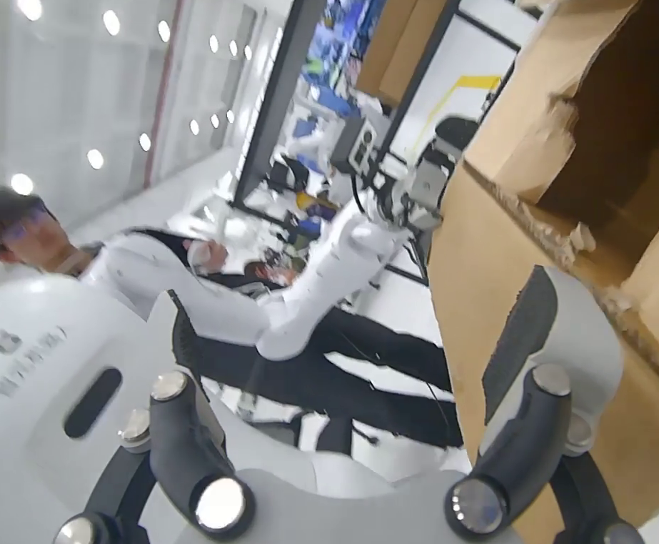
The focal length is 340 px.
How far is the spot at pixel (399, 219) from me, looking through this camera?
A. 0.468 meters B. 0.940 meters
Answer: A. 0.468 meters
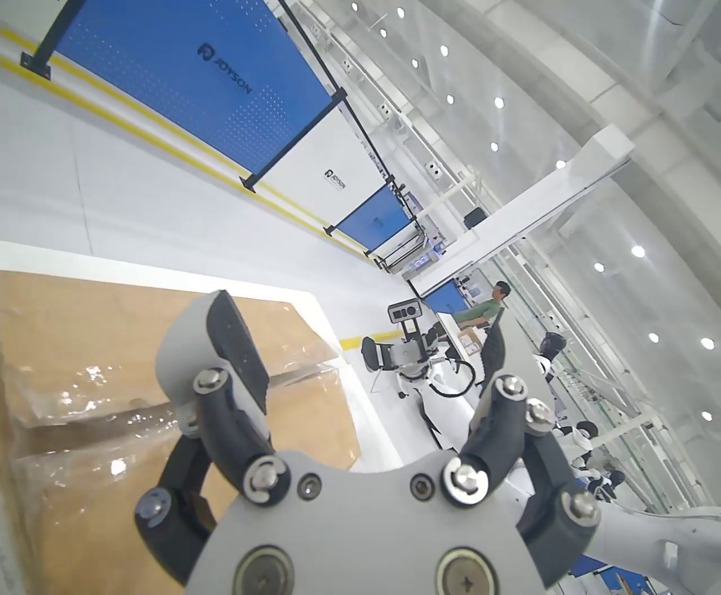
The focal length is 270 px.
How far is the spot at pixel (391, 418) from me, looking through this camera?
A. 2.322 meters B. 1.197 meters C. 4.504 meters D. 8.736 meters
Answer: A. 2.322 meters
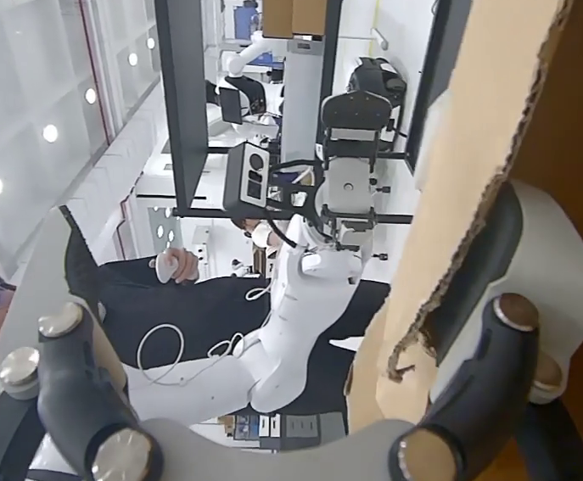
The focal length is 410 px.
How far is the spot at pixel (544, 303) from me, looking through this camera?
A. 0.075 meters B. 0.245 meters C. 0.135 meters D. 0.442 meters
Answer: A. 0.075 meters
